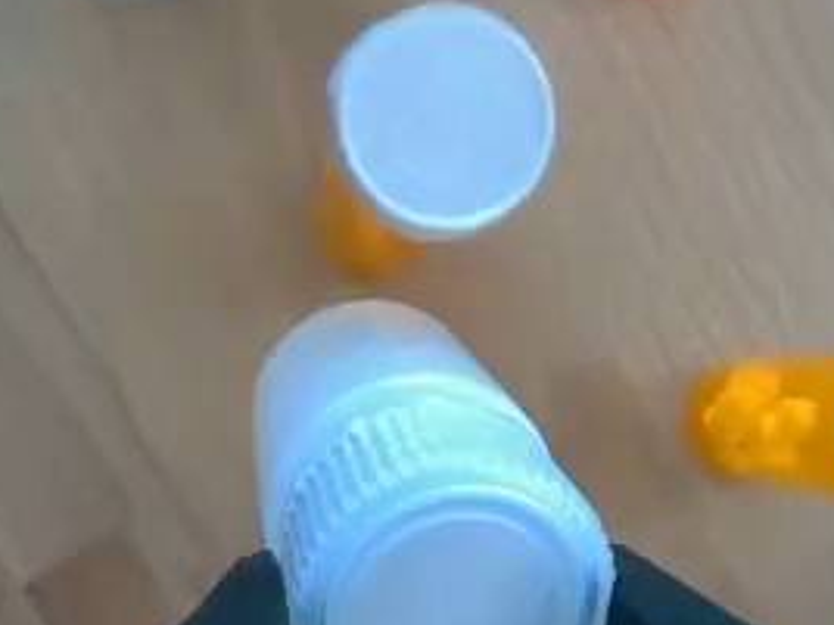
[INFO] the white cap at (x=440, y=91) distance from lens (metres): 0.12
